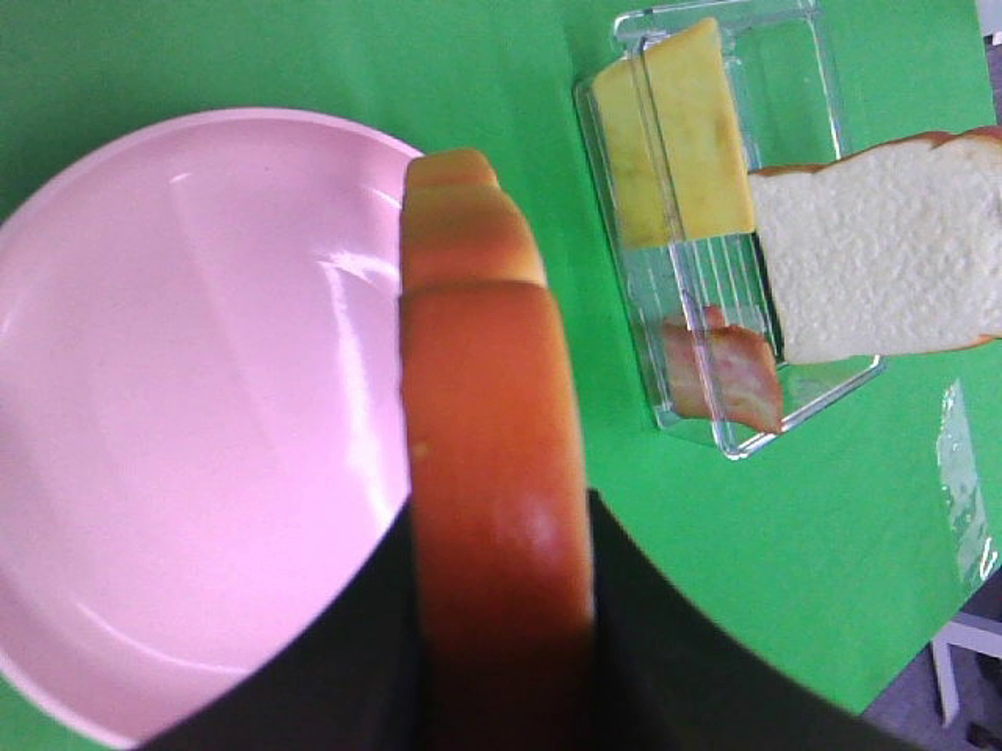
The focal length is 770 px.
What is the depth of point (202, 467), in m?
0.260
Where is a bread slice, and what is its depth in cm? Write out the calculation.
Position in the image: (882, 238)
Edges: (874, 147), (897, 352)
Apparent span = √((897 - 874)² + (352 - 147)²) = 206 px
Real span ≈ 9.8 cm
Distance from the camera = focal length · real span / apparent span = 770 · 9.8 / 206 = 36.6 cm
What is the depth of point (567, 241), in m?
0.354
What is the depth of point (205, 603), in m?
0.257
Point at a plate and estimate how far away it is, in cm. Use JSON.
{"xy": [204, 457], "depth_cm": 26.0}
